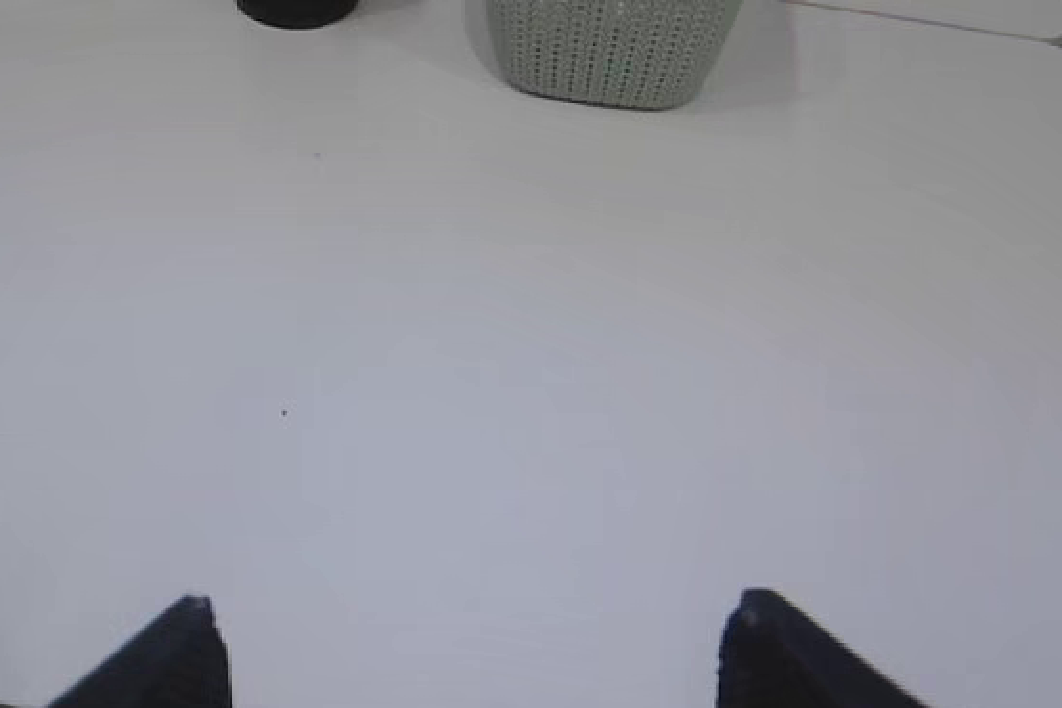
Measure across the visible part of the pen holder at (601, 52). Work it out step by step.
True size: about 12.7 cm
Opposite edges: (496, 54), (718, 54)
Apparent size = 718 - 496 = 222 px
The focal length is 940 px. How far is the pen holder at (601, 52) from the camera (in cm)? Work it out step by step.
Depth = focal length * true size / apparent size = 940 * 12.7 / 222 = 53.8 cm
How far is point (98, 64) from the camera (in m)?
0.556
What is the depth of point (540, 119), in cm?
54.8
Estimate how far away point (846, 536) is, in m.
0.383
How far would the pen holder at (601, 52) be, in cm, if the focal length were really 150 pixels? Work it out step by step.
Depth = focal length * true size / apparent size = 150 * 12.7 / 222 = 8.6 cm
